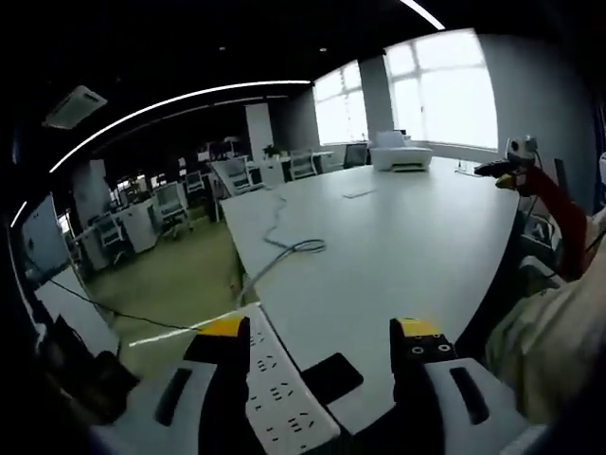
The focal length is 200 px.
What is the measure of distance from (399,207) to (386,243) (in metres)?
0.249

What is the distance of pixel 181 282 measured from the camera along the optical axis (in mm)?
1615

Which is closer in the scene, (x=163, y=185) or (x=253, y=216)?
(x=253, y=216)

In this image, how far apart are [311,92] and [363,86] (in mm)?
1775

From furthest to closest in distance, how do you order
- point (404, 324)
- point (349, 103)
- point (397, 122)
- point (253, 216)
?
point (349, 103), point (397, 122), point (253, 216), point (404, 324)

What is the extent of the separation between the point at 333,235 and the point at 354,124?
3780 millimetres

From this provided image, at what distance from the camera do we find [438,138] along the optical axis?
2300mm

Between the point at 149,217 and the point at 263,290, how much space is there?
3.546 m

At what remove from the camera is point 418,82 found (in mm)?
2106

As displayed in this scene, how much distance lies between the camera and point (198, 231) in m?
2.868

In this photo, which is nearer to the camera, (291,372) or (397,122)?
(291,372)

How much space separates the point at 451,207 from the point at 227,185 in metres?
1.365

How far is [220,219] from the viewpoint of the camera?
3240mm

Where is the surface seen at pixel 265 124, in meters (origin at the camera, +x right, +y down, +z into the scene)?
(-1.492, -3.006, 5.153)

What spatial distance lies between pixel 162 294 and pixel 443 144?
3902 mm

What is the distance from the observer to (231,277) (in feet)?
3.454

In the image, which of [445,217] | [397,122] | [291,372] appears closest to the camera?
[291,372]

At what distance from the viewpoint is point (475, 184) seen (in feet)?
2.588

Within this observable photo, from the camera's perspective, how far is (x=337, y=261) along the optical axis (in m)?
0.382

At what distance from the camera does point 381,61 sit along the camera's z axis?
2333 millimetres

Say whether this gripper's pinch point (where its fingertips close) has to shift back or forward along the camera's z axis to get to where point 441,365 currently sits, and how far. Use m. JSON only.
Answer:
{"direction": "back", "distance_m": 0.071}

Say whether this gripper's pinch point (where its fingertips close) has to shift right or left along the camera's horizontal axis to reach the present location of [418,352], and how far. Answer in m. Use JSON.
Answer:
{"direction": "right", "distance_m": 0.048}

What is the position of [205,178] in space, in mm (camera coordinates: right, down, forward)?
(-2845, -1249, 4450)

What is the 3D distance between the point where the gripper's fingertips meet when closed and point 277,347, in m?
0.130

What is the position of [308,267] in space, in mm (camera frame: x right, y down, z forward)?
(-16, 77, 374)

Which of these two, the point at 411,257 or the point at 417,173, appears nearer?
the point at 411,257

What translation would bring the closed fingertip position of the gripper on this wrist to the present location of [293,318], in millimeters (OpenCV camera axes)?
(-31, 80, 136)
